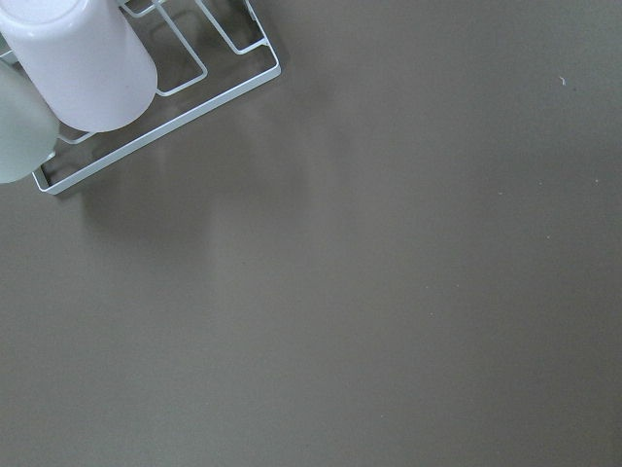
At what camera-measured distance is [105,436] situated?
36.9cm

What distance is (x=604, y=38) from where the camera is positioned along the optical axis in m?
0.36

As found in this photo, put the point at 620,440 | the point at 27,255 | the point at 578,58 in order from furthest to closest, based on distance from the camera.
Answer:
the point at 27,255 → the point at 578,58 → the point at 620,440

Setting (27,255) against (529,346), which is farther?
(27,255)

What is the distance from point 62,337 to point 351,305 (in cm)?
24.4

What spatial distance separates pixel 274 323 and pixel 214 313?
0.166 ft

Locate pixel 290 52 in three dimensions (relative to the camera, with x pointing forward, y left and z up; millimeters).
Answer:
(386, 18, 157)

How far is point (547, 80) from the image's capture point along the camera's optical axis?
365mm

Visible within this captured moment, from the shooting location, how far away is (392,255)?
363 millimetres

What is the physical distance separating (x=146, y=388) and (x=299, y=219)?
0.19 metres

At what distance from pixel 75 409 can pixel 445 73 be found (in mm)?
413

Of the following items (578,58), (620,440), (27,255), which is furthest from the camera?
(27,255)

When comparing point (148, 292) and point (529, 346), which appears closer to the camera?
point (529, 346)

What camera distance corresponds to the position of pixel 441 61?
1.226ft

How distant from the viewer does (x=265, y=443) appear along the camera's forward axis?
35.8cm

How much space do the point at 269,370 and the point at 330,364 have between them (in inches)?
1.95

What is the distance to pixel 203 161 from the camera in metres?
0.38

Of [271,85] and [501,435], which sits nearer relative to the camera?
[501,435]

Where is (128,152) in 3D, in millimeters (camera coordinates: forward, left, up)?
(388, 157, 72)

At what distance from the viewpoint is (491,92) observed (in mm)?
368

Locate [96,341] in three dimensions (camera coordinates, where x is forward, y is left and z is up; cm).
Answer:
(37.7, 17.9, -8.8)

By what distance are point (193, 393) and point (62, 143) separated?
0.798ft

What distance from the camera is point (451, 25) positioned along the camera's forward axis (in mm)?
376
